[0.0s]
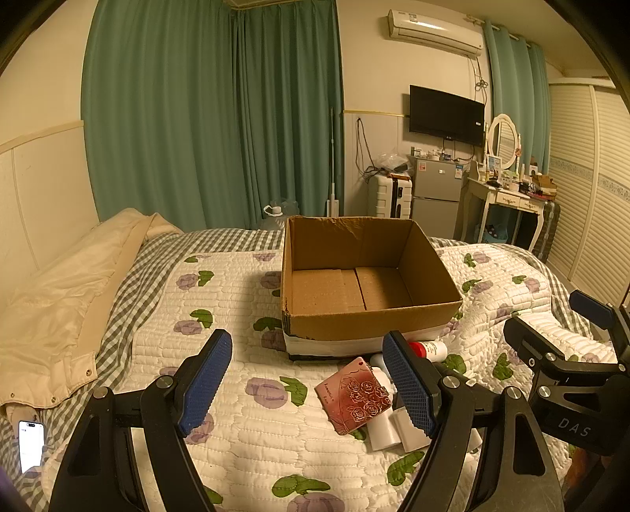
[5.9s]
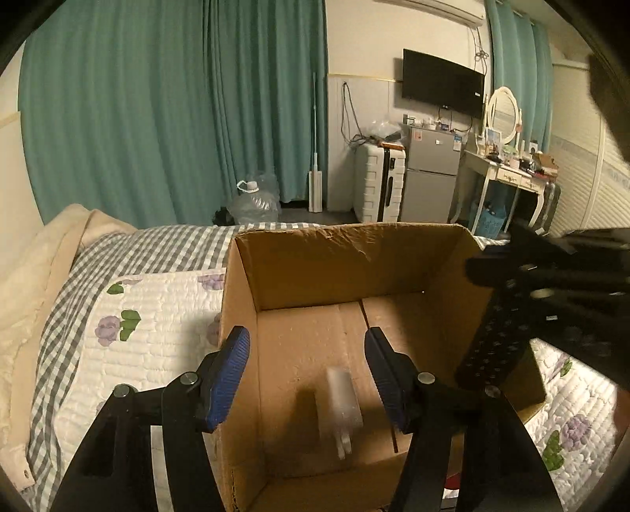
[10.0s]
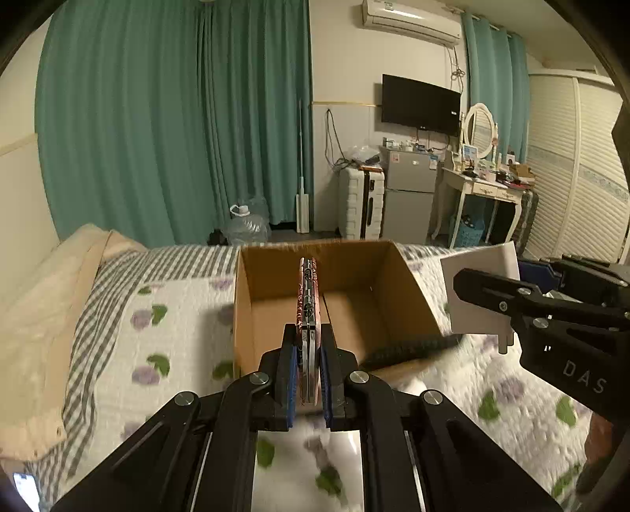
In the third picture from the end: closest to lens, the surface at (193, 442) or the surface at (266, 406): surface at (193, 442)
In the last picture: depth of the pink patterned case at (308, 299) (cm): 10.9
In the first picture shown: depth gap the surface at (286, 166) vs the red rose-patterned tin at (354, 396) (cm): 181.8
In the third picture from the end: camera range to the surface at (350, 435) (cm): 21.2
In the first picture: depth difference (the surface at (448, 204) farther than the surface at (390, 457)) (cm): 138.4
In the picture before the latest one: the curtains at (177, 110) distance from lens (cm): 111.2
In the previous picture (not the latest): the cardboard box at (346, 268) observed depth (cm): 21.5
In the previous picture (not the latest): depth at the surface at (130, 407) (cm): 5.3
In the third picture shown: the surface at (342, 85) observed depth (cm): 152.3
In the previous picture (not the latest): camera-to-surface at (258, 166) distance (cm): 189.0
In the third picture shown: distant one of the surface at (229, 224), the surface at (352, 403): surface at (229, 224)
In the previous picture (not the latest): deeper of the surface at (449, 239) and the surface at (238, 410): surface at (449, 239)
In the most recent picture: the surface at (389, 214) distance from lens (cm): 167.4
